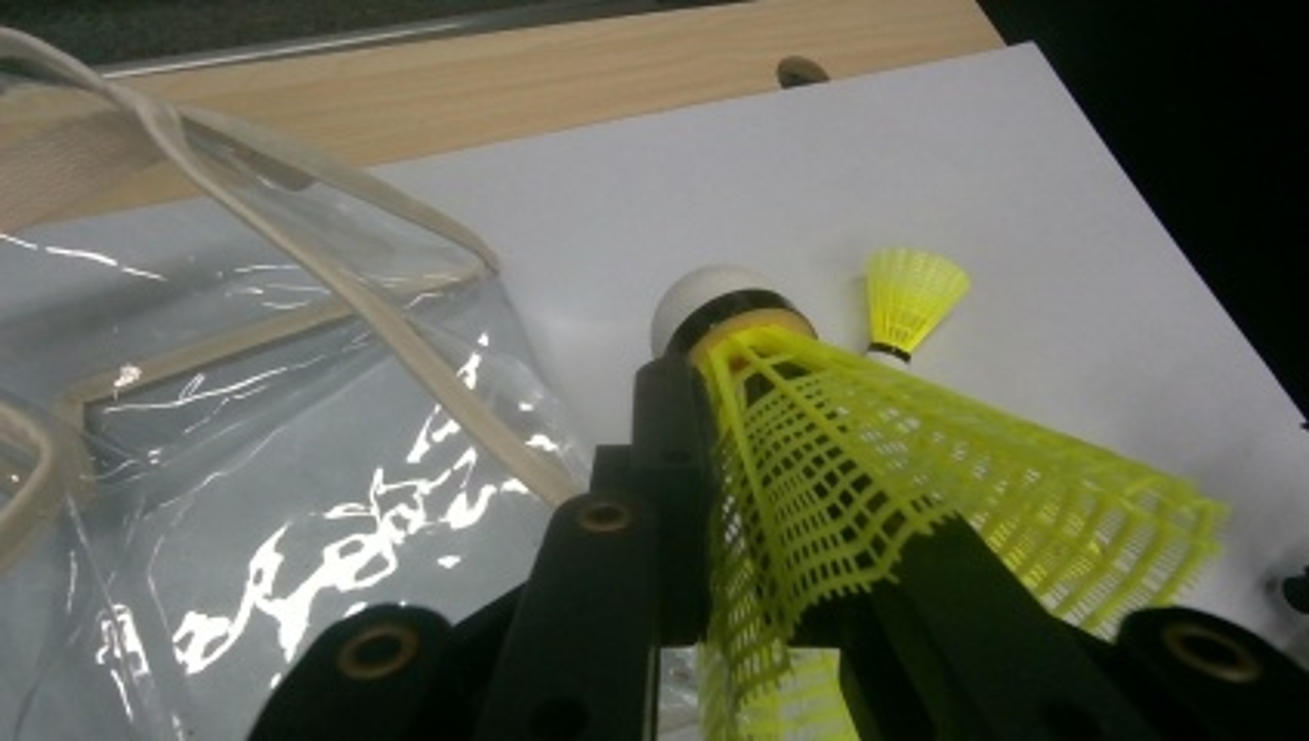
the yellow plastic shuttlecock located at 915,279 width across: 5.2 cm
